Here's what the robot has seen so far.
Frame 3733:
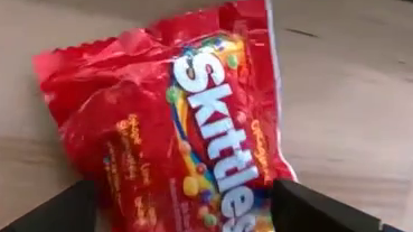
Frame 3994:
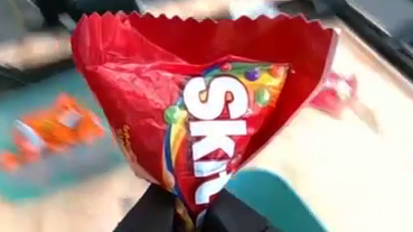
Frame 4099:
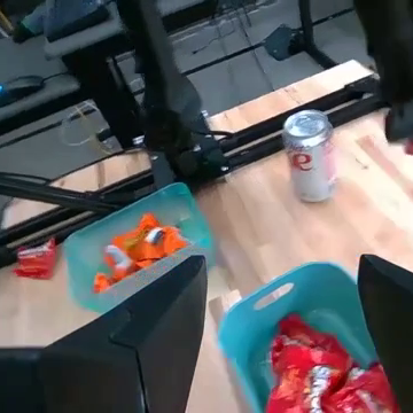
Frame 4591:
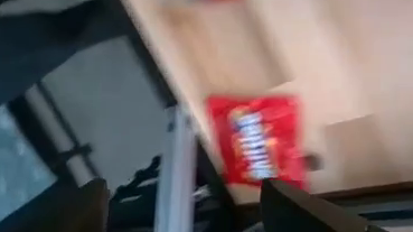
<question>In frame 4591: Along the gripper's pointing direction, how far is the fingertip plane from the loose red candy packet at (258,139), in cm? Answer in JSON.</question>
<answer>{"estimate_cm": 16.2}</answer>
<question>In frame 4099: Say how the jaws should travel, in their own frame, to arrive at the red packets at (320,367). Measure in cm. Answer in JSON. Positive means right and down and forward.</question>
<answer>{"right_cm": 5.2, "down_cm": 20.6, "forward_cm": 17.5}</answer>
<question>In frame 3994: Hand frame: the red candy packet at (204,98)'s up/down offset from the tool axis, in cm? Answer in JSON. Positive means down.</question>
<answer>{"down_cm": -3.1}</answer>
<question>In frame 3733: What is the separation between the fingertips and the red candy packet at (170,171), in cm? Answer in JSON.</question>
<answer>{"estimate_cm": 1.1}</answer>
